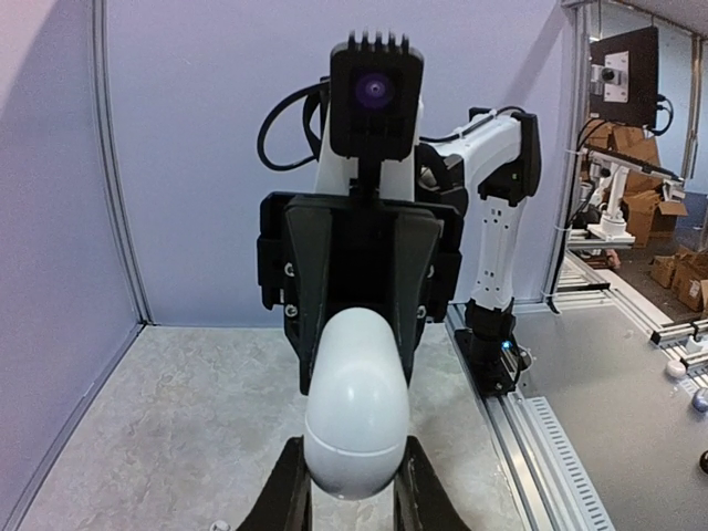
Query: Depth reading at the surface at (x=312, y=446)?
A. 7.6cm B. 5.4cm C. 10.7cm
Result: A
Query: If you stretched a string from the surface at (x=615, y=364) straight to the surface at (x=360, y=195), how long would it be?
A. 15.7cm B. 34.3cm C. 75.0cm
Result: C
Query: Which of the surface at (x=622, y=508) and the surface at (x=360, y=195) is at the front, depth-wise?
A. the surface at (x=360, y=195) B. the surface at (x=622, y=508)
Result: A
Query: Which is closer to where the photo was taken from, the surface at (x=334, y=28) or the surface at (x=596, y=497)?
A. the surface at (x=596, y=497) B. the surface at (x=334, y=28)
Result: A
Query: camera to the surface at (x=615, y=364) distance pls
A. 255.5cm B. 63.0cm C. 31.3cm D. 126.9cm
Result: B
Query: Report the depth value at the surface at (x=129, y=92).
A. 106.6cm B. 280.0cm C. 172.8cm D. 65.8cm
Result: D
